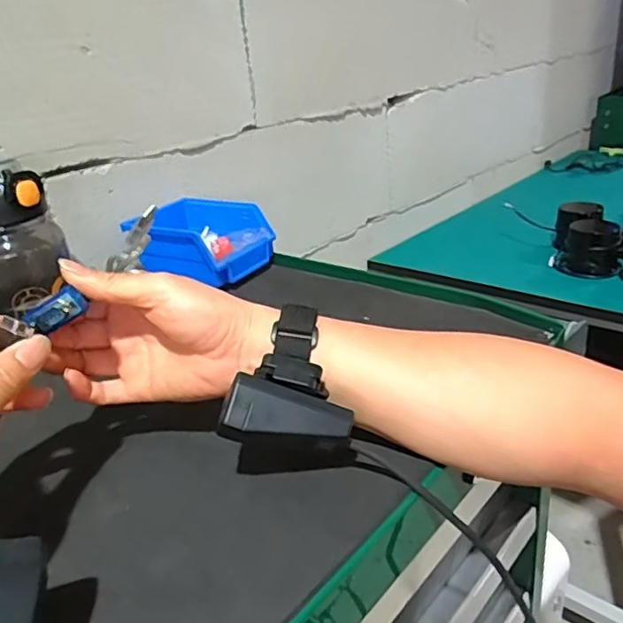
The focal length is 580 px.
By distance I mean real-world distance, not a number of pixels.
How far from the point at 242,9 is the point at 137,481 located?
0.646 metres

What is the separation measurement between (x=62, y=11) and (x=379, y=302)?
1.448 ft

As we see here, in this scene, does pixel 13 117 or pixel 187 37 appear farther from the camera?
pixel 187 37

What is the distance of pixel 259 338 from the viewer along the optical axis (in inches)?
13.82

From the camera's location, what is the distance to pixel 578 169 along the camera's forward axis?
1472 mm

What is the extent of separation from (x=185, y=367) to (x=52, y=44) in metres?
0.436

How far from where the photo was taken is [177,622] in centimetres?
26.7

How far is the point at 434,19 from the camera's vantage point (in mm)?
1093

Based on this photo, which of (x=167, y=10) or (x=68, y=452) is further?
(x=167, y=10)

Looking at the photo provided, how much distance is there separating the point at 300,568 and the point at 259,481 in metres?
0.072

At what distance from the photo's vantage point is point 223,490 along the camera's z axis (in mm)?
348

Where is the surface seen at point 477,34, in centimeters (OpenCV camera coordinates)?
(34.2, -57.2, 120.2)

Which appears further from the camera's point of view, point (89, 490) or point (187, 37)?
point (187, 37)

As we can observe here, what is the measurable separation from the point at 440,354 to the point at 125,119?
50.4 centimetres

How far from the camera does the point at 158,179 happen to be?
71.2 cm

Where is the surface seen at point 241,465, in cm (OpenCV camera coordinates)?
(-4.4, 9.6, 36.3)

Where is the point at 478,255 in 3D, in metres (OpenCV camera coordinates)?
(0.300, -0.101, 1.046)

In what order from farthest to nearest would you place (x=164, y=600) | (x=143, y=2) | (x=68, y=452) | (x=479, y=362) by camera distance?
(x=143, y=2) > (x=68, y=452) > (x=479, y=362) > (x=164, y=600)

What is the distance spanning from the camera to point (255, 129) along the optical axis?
80.9cm

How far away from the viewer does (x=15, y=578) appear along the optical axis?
22.7 cm

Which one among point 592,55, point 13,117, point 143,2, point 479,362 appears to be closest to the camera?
point 479,362

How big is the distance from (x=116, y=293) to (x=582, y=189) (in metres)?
1.289

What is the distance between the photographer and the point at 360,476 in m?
0.343
